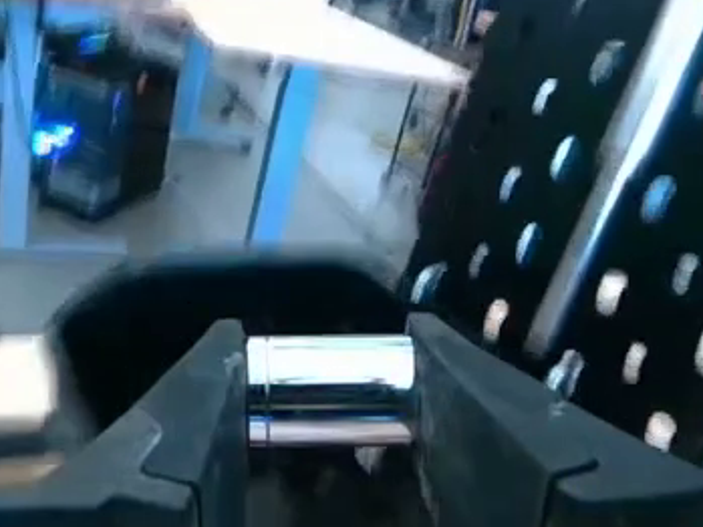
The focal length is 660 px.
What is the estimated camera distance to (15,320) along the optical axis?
63.92 inches

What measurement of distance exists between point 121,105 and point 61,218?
439 mm

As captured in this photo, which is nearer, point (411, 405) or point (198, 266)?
point (411, 405)

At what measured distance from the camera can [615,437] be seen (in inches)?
2.90

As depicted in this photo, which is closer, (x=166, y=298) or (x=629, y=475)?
(x=629, y=475)

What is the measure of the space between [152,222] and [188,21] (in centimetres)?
82.3

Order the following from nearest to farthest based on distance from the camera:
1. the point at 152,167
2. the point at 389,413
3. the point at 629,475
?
the point at 629,475, the point at 389,413, the point at 152,167

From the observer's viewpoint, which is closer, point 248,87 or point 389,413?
point 389,413

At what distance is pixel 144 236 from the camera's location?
2.17 metres

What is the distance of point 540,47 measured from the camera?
0.19 m

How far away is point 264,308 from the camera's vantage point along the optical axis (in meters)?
0.21

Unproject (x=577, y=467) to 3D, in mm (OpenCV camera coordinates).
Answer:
(21, 20, 67)

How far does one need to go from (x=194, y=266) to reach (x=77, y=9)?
1717mm

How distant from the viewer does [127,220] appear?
7.357 ft

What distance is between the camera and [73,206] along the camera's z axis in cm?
215.5

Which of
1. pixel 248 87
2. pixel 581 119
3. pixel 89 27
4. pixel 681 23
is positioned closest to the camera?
pixel 681 23

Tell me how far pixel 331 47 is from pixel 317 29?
0.27m

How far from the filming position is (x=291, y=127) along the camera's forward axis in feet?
6.20

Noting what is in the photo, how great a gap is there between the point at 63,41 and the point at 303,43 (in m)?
0.83

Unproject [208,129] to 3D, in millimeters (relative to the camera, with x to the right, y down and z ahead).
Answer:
(-685, -636, 3022)

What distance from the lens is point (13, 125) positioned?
171.3 cm

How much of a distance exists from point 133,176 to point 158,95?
0.991ft

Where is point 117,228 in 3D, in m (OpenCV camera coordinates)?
(-0.810, -0.122, 2.165)
